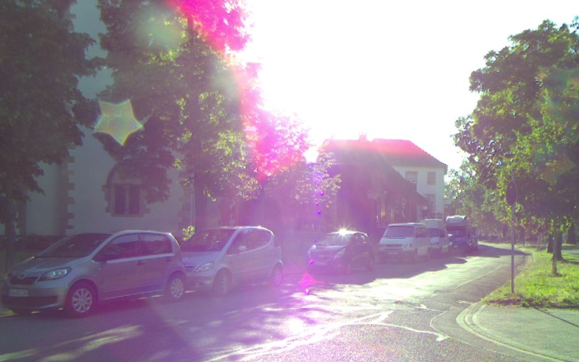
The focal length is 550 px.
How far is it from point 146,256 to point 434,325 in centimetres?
561

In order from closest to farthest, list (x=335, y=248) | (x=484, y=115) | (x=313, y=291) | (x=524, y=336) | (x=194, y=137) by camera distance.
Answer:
(x=524, y=336) → (x=313, y=291) → (x=335, y=248) → (x=194, y=137) → (x=484, y=115)

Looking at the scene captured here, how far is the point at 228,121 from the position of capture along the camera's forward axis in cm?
1919

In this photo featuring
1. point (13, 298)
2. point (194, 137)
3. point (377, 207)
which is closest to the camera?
point (13, 298)

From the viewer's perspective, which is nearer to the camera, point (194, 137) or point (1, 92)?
point (1, 92)

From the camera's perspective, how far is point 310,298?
37.9 ft

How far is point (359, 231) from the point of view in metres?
35.7

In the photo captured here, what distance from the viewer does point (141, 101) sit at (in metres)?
19.0

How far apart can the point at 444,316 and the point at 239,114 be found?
1134cm

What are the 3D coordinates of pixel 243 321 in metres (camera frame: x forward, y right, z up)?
(8.47, -0.72, -2.10)

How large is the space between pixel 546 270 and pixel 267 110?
1167 centimetres

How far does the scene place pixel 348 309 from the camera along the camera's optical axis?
10.2m

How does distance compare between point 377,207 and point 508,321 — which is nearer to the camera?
point 508,321

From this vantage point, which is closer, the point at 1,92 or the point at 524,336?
the point at 524,336

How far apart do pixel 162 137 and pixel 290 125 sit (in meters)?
8.50

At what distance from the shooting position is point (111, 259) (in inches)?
399

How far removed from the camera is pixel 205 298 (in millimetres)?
11646

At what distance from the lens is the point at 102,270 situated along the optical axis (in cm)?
989

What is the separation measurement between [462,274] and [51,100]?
13885 millimetres

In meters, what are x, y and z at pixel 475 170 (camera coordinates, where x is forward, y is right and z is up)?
(45.60, 15.53, 0.79)

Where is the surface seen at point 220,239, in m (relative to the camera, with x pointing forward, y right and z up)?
(13.06, -1.61, -1.35)

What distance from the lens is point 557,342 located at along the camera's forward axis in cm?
776

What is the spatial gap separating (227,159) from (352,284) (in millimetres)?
6971
